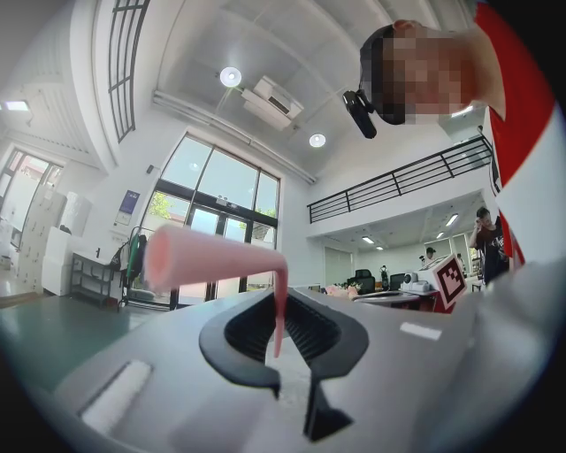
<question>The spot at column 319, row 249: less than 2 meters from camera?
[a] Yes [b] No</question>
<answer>[b] No</answer>
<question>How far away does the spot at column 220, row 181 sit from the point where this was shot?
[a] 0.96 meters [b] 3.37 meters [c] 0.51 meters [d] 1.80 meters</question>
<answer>[b] 3.37 meters</answer>
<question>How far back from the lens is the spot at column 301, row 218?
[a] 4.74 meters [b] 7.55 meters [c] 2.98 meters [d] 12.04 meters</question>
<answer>[a] 4.74 meters</answer>
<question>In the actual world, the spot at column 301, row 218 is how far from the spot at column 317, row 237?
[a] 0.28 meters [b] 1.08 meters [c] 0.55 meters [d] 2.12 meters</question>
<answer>[b] 1.08 meters</answer>
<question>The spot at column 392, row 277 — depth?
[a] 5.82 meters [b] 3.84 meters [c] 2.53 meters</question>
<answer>[c] 2.53 meters</answer>
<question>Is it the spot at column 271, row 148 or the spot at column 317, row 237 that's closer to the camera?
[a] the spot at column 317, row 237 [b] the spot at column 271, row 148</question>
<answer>[b] the spot at column 271, row 148</answer>
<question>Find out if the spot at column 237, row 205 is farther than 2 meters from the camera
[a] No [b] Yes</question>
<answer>[b] Yes</answer>
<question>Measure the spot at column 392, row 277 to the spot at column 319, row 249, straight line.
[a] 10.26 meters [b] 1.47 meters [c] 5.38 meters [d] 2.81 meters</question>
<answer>[d] 2.81 meters</answer>
